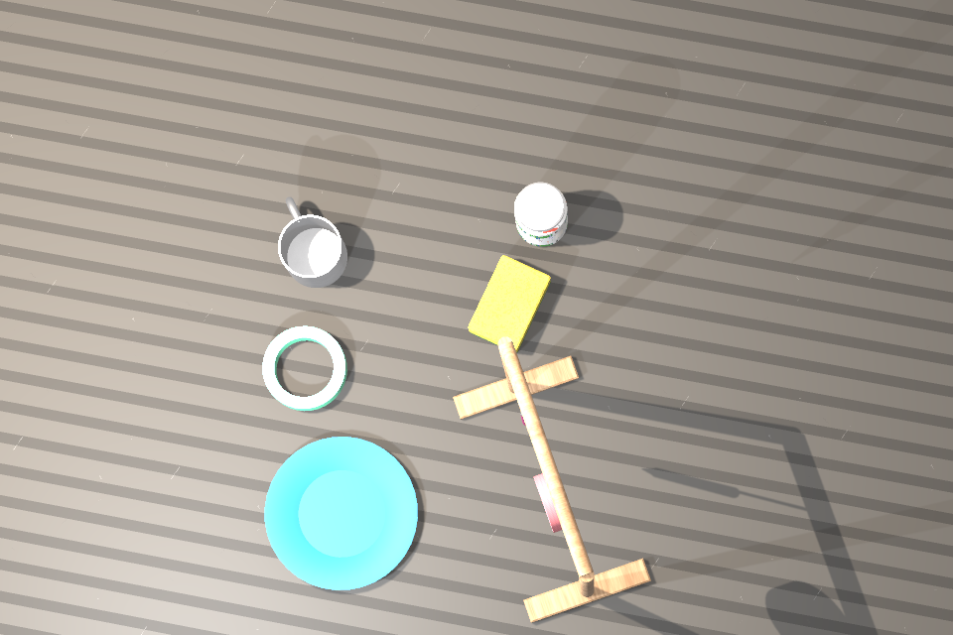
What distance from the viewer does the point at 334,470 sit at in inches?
133.34

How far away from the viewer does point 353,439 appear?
3.380 meters

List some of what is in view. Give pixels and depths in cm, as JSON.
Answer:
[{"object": "jar", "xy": [541, 214], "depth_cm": 331.4}, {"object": "mug", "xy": [312, 249], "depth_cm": 343.0}]

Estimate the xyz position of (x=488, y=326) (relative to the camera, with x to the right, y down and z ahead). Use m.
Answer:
(0.016, 0.012, 3.373)

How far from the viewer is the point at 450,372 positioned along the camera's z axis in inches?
133.98

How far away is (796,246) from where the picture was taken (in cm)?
340.7

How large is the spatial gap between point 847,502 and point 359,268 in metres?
0.691

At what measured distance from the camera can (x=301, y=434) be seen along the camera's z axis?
340.0 centimetres

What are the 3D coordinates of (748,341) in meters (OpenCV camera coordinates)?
(0.347, 0.031, 3.392)

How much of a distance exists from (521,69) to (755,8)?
315 millimetres

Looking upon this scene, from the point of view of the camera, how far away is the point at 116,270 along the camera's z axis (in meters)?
3.441

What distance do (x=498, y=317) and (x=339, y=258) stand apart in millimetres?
216

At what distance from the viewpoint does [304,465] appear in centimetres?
338.2

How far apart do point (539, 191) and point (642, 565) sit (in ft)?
1.599

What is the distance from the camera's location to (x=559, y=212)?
331.4 centimetres
